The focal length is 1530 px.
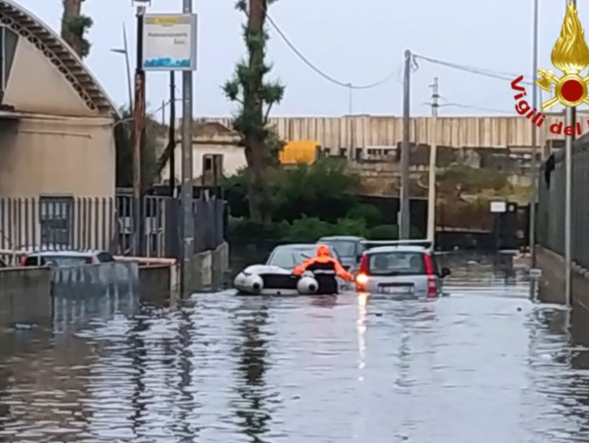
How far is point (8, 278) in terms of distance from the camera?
23.9 meters

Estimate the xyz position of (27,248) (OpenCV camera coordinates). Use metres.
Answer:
(-5.34, 0.55, 30.70)

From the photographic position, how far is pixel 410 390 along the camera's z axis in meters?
15.8

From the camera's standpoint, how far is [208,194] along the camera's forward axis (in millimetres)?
60267

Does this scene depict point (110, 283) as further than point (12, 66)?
No

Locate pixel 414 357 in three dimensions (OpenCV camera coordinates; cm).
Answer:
(151, 172, 1929)

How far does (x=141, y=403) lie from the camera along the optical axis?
48.6ft

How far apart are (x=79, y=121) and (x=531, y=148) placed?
110ft

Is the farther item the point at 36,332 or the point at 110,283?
the point at 110,283

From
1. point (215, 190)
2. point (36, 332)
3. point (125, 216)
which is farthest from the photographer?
point (215, 190)

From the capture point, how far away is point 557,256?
42167 mm

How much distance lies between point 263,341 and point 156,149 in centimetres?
4964

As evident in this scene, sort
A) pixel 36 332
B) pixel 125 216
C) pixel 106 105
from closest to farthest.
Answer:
pixel 36 332 < pixel 125 216 < pixel 106 105

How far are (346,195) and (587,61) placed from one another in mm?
45535

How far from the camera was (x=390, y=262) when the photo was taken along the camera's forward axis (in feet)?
99.6

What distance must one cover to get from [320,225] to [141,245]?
32.2m

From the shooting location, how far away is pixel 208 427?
1320 centimetres

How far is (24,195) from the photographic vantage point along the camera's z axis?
1762 inches

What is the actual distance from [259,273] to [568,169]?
7622 millimetres

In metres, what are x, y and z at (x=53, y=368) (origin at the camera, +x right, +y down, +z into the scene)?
(-2.83, 1.73, 18.06)

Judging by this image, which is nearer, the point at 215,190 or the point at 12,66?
the point at 12,66

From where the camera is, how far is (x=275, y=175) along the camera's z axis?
237 ft

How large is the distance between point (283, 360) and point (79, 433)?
6161 millimetres
